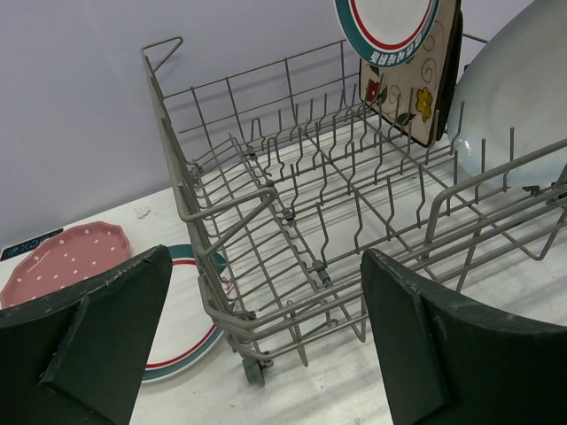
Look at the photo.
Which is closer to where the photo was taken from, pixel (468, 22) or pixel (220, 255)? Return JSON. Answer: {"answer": "pixel (220, 255)"}
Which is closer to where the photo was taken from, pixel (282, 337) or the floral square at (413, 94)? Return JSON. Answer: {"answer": "pixel (282, 337)"}
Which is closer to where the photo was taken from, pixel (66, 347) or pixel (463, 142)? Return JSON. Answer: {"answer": "pixel (66, 347)"}
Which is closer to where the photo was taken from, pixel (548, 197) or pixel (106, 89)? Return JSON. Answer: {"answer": "pixel (548, 197)"}
